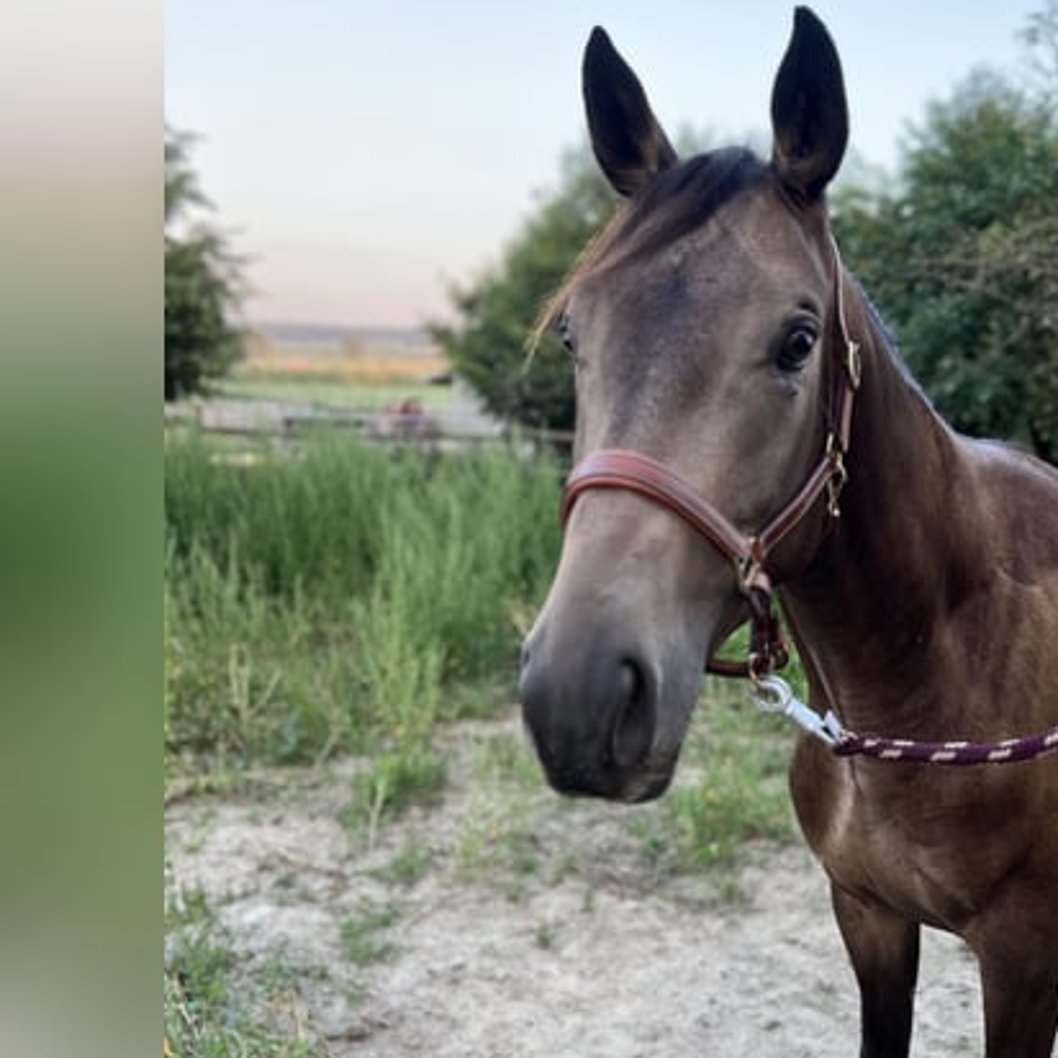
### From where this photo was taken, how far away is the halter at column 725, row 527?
49.5in.

